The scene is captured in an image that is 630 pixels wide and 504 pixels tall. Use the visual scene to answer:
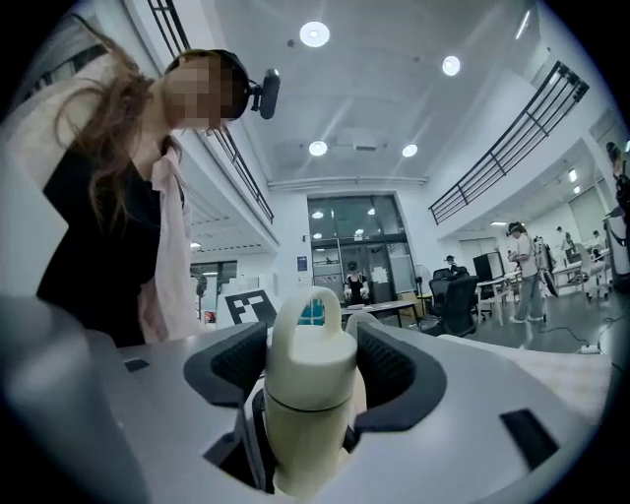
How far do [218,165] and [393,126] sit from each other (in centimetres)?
481.3

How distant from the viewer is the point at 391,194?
5.347m

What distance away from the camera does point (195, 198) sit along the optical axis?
2.068 metres

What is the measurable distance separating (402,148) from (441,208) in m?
2.512

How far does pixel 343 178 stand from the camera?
4.954 metres

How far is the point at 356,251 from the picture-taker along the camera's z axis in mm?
4806

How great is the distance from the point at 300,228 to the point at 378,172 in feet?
12.118

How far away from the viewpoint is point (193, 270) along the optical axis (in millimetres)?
4685

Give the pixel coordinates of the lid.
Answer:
(312, 345)

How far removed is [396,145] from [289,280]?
557.1 centimetres

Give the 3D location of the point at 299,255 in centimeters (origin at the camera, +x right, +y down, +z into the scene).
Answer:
(-39.0, 16.7, 454.5)

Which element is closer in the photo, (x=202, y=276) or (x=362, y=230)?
(x=202, y=276)

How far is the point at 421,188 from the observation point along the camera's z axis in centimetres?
512.1

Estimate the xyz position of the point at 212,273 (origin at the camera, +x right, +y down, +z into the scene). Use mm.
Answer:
(-3603, 833, 4726)

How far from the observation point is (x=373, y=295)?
4.379m

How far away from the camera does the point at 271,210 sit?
16.453 ft

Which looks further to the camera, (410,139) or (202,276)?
(410,139)

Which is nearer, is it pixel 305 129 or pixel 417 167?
pixel 305 129
